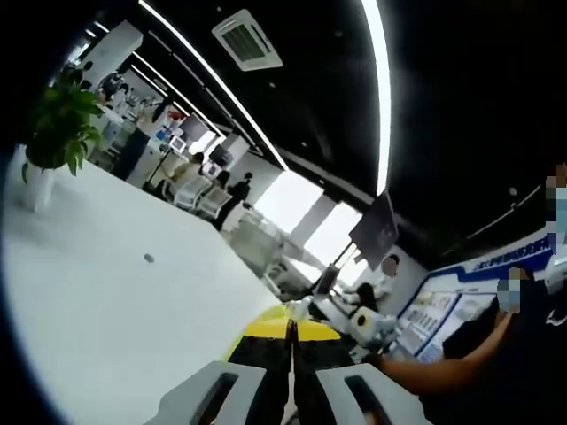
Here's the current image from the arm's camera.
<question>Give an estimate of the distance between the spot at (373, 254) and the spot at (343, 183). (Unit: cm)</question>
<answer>about 348.3 centimeters</answer>
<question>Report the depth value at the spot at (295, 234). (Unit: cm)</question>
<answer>about 528.5 centimeters</answer>
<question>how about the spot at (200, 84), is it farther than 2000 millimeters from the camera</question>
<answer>yes</answer>
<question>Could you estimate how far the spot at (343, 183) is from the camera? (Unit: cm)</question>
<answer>about 435.9 centimeters</answer>
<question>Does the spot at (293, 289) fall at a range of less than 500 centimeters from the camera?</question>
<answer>yes</answer>
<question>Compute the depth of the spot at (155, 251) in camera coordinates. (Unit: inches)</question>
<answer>about 20.5 inches</answer>
